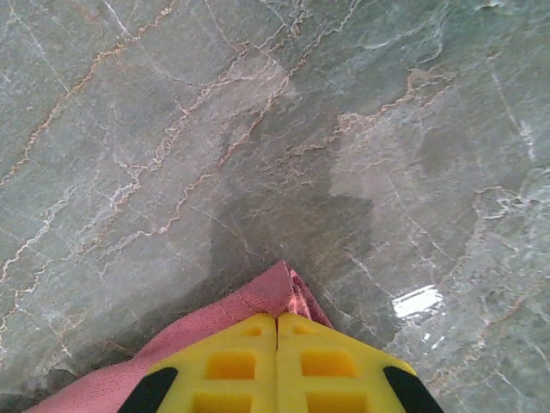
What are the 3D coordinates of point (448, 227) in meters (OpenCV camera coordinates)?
(0.053, 0.008, 0.105)

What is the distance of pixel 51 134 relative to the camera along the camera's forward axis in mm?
104

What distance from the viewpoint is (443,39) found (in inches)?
3.71

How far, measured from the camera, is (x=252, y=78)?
0.10m

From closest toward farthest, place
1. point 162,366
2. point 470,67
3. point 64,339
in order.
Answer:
point 162,366 < point 470,67 < point 64,339

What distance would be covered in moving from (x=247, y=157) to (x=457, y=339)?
0.306ft

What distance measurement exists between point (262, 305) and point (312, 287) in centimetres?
1.9

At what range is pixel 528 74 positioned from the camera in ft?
0.31

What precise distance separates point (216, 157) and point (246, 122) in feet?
0.05

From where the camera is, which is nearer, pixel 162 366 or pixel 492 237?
pixel 162 366

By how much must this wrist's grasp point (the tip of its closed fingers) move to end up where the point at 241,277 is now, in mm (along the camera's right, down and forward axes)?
(-13, -11, 18)

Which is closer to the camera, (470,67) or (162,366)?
(162,366)

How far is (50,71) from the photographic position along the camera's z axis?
0.10 metres

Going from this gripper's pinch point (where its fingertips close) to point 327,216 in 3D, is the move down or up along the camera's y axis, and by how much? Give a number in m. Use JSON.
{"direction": "up", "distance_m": 0.031}

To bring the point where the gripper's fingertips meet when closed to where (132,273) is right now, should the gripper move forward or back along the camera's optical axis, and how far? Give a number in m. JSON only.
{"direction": "forward", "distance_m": 0.019}

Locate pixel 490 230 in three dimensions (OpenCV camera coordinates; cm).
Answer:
(6.7, 0.8, 10.5)

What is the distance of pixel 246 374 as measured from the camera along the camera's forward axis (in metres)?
0.07

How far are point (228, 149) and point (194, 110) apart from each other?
0.050 ft

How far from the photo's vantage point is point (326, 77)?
3.84 inches

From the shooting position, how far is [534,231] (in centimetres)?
10.4

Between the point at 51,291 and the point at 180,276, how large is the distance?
46 mm

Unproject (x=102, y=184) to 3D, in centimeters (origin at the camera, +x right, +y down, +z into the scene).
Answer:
(-5.6, -0.6, 10.7)

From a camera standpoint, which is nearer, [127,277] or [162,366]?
[162,366]

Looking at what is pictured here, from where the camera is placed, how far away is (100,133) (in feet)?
0.34

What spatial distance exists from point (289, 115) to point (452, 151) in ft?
0.17

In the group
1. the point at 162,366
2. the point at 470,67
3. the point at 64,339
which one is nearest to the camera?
the point at 162,366

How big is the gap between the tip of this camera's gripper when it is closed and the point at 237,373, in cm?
2.3
